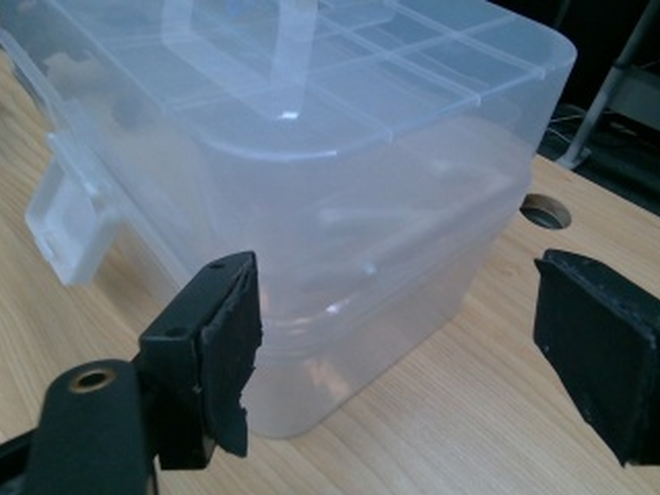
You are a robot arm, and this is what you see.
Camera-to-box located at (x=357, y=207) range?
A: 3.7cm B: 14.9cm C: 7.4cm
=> B
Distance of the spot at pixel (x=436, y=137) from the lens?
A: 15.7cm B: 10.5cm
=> A
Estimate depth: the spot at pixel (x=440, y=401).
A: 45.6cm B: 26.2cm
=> B
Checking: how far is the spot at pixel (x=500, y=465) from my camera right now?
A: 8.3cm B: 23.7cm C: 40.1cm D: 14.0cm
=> B
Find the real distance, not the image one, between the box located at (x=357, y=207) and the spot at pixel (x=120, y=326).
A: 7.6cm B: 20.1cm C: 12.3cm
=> B
